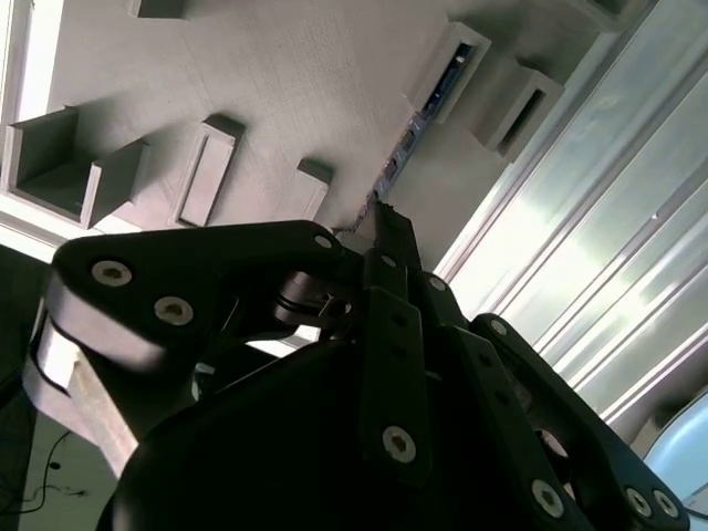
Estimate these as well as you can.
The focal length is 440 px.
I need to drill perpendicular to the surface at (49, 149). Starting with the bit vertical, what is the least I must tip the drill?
86 deg
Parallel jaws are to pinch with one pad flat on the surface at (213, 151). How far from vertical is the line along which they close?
5 deg
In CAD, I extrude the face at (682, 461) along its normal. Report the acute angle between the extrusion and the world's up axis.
4 deg
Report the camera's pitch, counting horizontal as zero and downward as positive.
61 deg
